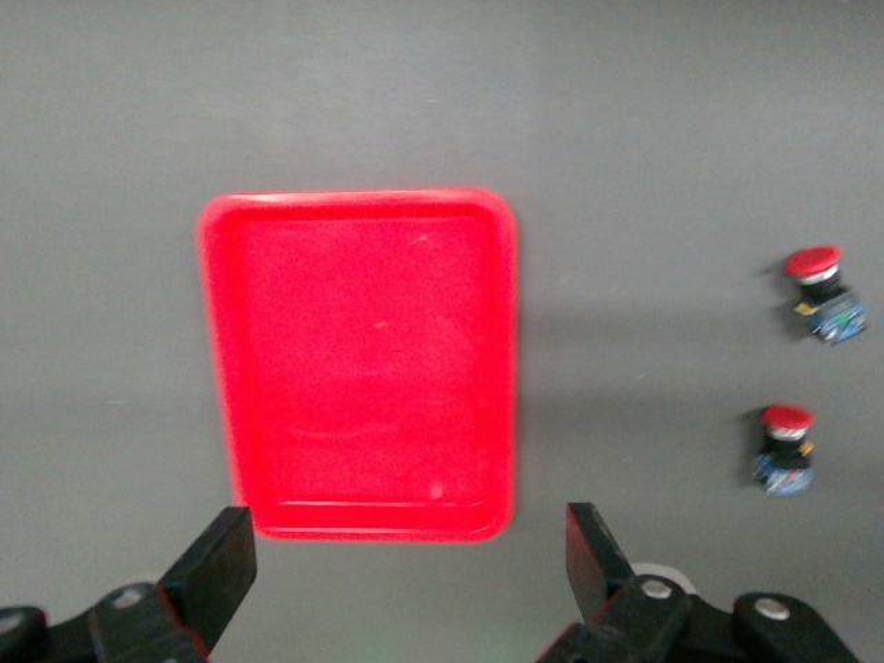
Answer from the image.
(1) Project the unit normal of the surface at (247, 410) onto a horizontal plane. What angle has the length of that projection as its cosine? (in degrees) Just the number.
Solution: 46
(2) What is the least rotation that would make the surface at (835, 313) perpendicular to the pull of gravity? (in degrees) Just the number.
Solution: 2
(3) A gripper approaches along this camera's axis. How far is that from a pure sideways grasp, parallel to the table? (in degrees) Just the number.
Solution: 75
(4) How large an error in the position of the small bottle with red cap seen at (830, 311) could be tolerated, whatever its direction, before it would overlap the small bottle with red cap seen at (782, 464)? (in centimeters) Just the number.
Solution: 6.4
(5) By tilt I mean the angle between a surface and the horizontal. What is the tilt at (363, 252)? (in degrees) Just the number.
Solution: 0
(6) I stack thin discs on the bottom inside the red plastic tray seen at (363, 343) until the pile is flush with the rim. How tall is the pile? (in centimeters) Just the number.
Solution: 2.3
